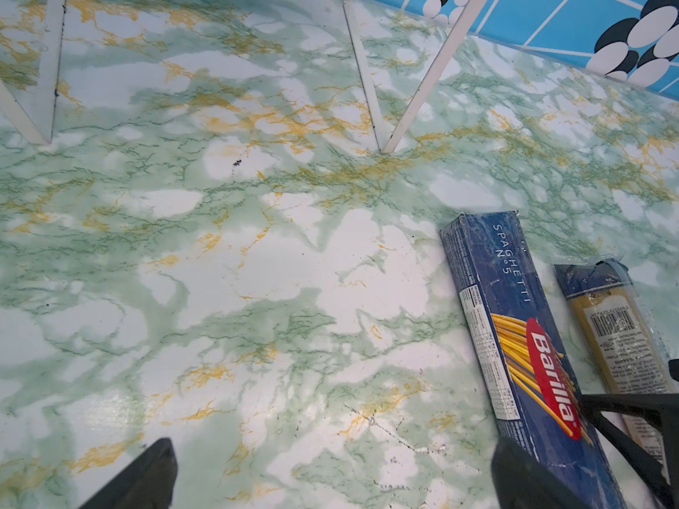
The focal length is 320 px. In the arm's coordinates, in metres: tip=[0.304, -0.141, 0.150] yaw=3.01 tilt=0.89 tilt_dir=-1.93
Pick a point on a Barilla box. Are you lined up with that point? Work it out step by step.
Barilla box: pixel (529, 374)
Going straight down, the gripper lands at: (271, 432)
Error right in the picture ≈ 0.186 m
Error up in the picture ≈ 0.036 m
Picture right, in the arm's axes = (cos(yaw), sin(yaw)) = (cos(3.01), sin(3.01)) = (-0.991, 0.131)
Picture up, in the arm's axes = (-sin(yaw), cos(yaw)) = (-0.131, -0.991)
Move = error right * picture right + error up * picture up = 0.186 * (-0.991, 0.131) + 0.036 * (-0.131, -0.991) = (-0.189, -0.011) m
New position = tip + move = (0.304, -0.141) + (-0.189, -0.011) = (0.115, -0.152) m
Length of the move = sqrt((-0.189)^2 + (-0.011)^2) = 0.189 m
Lined up (within 0.02 m)? 0.189 >= 0.02, so no
